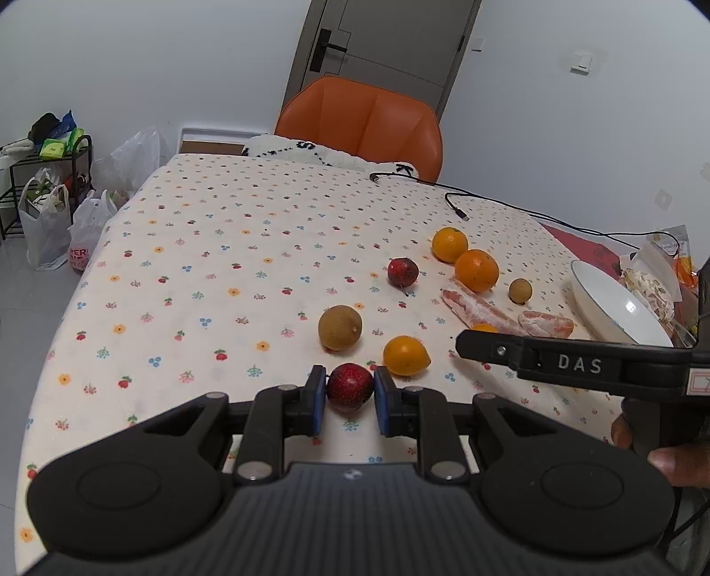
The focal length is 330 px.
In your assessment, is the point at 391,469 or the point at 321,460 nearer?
the point at 391,469

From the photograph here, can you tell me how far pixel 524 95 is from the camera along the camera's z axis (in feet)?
3.686

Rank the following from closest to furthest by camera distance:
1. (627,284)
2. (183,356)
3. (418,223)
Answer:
(183,356)
(418,223)
(627,284)

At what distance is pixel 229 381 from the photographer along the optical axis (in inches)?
6.35

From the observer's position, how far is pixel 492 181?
4.503ft

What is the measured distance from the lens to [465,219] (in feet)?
1.589

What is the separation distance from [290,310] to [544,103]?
4.686ft

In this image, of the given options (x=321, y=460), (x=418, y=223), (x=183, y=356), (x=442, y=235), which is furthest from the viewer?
(x=418, y=223)

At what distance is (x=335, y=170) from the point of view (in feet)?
1.664

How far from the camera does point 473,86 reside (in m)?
1.415

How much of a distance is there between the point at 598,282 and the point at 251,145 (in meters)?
0.838

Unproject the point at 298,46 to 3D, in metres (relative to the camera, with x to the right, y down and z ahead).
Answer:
(-0.261, -1.208, 1.248)

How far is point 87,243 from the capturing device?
3.258ft

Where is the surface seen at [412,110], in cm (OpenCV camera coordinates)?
(17.6, -55.6, 86.4)

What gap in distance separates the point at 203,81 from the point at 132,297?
1.580 meters

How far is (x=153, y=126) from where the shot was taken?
49.96 inches

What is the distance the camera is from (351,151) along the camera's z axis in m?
0.927

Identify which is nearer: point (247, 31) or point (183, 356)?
point (183, 356)

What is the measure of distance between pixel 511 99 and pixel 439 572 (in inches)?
65.57

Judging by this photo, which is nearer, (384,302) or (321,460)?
(321,460)

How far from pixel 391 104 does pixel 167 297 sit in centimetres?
92.4

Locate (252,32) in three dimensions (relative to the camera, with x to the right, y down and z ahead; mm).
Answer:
(-477, -1251, 1139)

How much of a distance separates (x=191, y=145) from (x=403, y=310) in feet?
5.094
